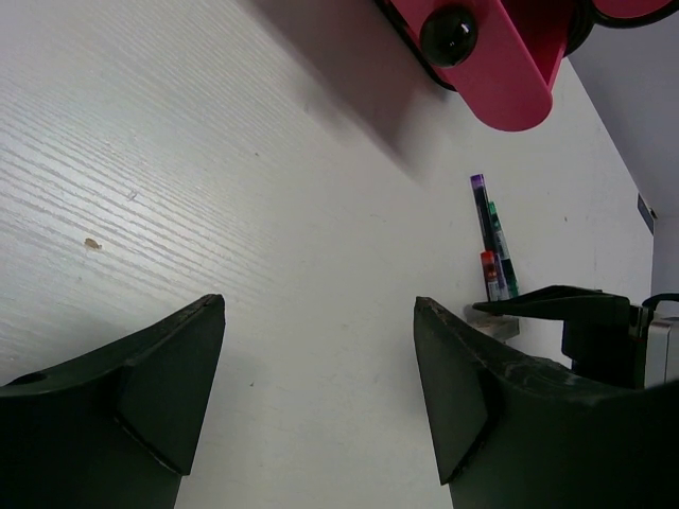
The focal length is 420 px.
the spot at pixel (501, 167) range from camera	0.429 m.
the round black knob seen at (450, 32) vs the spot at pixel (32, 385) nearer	The spot at pixel (32, 385).
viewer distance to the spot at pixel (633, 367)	0.270 m.
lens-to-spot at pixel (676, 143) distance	0.671 m.
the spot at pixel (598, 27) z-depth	0.546 m.
